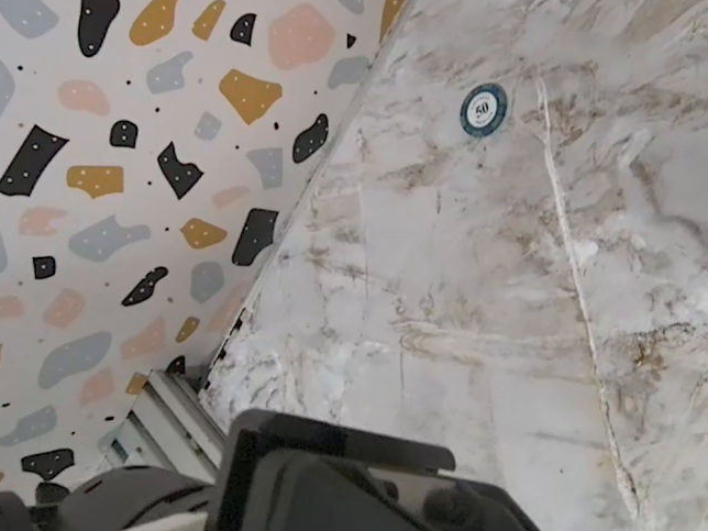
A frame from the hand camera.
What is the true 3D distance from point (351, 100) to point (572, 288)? 33.5 centimeters
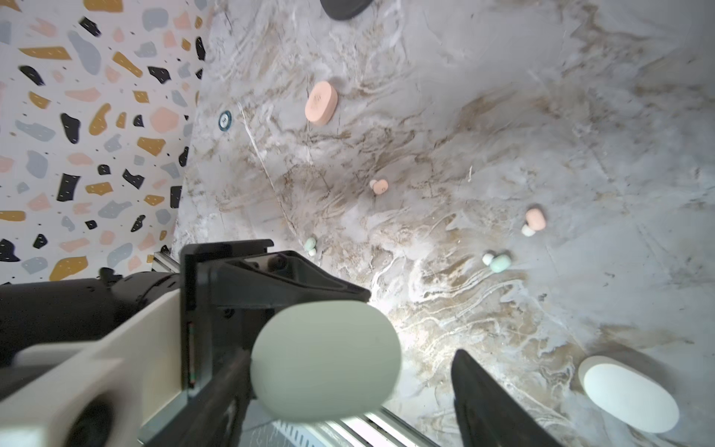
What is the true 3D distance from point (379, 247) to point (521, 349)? 19.2 centimeters
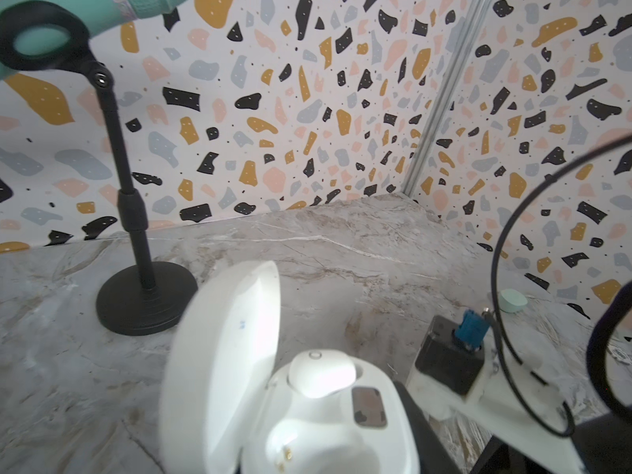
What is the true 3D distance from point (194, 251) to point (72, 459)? 27.9 centimeters
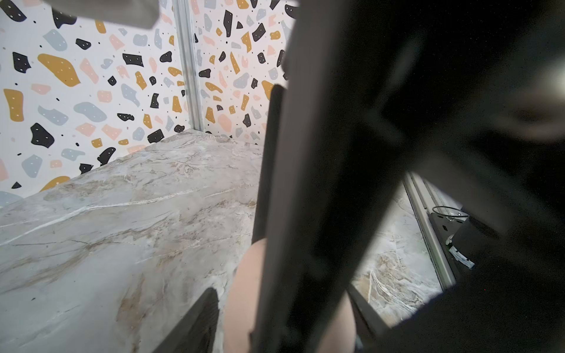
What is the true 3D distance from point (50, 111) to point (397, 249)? 69.9 centimeters
